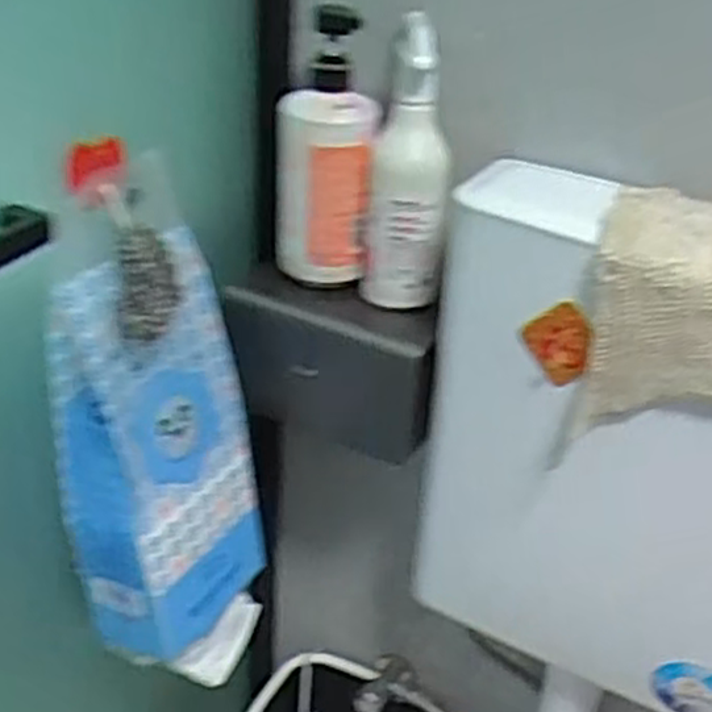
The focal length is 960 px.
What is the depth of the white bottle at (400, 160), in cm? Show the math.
Edge pixels: (427, 14), (396, 311)
Actual size ≈ 25.6 cm
Apparent size = sqrt((427 - 396)^2 + (311 - 14)^2) = 299 px
Depth = focal length * actual size / apparent size = 960 * 25.6 / 299 = 82.2 cm
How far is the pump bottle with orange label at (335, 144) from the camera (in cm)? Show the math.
Edge pixels: (328, 3), (328, 287)
Actual size ≈ 24.4 cm
Apparent size = 287 - 3 = 284 px
Depth = focal length * actual size / apparent size = 960 * 24.4 / 284 = 82.5 cm
